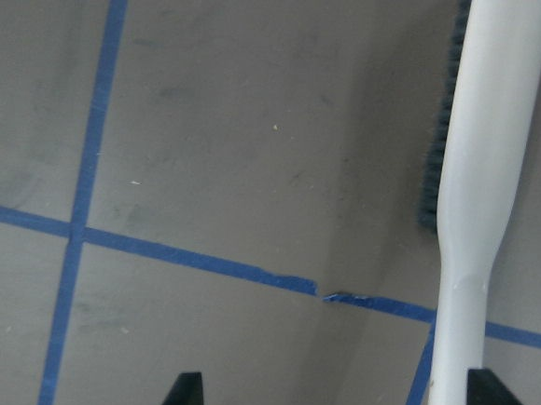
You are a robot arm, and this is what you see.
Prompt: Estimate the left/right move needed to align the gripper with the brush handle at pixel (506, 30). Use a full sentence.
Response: The left/right gap between the gripper fingers and the brush handle measures 8.6 cm right.

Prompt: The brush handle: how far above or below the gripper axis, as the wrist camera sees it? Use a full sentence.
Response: From the hand camera's perspective, the brush handle is offset from the gripper centerline by 14.5 cm up.

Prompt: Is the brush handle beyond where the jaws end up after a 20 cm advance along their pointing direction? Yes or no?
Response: no

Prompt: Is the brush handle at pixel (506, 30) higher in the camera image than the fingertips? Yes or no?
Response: Yes.

